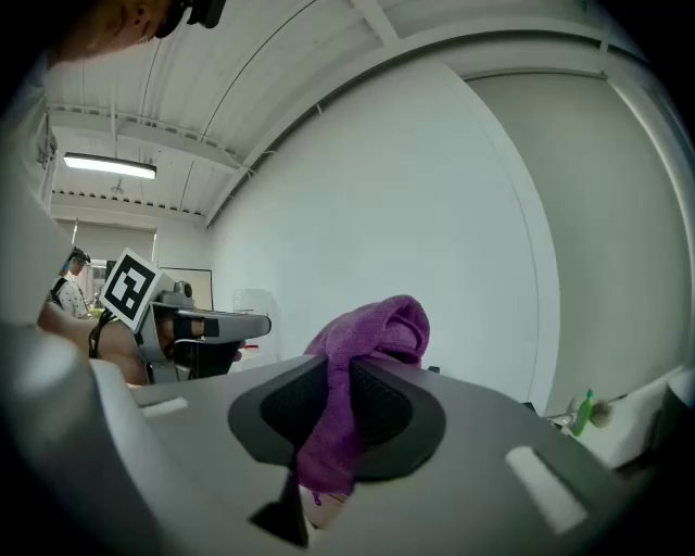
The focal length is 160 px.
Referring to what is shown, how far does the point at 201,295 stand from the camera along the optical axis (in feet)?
8.372

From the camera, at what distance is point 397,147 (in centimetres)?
71.2

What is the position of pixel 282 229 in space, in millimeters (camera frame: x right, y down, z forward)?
(-513, -360, 1224)

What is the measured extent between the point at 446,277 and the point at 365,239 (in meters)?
0.416

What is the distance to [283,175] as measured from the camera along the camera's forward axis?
1.293 m

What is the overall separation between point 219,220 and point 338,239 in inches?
115.47

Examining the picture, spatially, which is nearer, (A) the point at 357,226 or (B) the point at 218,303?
(A) the point at 357,226

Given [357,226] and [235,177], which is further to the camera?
[235,177]

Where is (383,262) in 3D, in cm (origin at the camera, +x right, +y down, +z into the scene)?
(16.6, -5.9, 74.4)

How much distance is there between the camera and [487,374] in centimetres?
46.1

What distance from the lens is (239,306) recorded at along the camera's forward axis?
1.114 meters

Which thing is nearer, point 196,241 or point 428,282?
point 428,282

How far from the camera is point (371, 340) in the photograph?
10.4 centimetres

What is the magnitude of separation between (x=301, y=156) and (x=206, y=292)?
308.5 centimetres

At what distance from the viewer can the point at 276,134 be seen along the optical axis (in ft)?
4.016

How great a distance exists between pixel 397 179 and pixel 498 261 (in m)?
0.568

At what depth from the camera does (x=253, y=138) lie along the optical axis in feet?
4.506

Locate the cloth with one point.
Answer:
(341, 382)
